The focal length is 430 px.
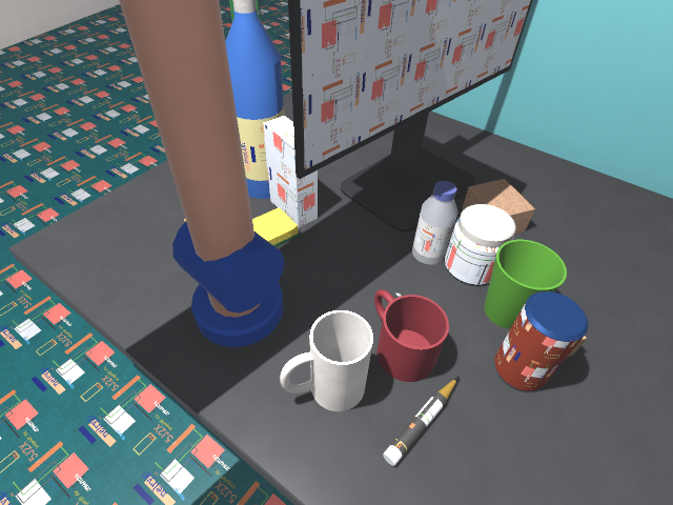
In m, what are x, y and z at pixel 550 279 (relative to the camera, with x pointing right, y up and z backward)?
(0.280, -0.035, -0.569)

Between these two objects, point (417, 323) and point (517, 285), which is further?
point (417, 323)

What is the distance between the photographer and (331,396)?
48.6 centimetres

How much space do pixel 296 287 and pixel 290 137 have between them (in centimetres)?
22.0

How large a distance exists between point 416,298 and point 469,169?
418mm

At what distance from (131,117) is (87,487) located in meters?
1.744

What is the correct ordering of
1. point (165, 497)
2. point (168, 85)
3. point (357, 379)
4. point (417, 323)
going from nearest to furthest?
point (168, 85) < point (357, 379) < point (417, 323) < point (165, 497)

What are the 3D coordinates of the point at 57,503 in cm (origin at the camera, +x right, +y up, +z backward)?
(-64.7, -58.1, -100.8)

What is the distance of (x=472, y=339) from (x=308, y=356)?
251 mm

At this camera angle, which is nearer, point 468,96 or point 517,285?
point 517,285

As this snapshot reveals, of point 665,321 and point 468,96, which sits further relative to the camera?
point 468,96

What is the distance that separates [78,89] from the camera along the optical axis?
2358 mm

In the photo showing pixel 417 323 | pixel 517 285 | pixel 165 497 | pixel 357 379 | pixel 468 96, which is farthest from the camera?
pixel 165 497

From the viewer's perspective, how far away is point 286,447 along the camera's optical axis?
0.483 metres

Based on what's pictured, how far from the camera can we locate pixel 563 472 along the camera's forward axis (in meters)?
0.474

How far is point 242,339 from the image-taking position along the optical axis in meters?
0.553

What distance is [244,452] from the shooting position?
0.479 meters

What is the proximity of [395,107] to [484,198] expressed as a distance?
0.213 meters

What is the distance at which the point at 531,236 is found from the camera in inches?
28.78

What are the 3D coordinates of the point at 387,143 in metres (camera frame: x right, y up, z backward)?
(0.107, 0.228, -0.911)

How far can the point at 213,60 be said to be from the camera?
0.336 meters

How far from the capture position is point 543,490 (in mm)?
461

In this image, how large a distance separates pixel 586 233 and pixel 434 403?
44.2cm
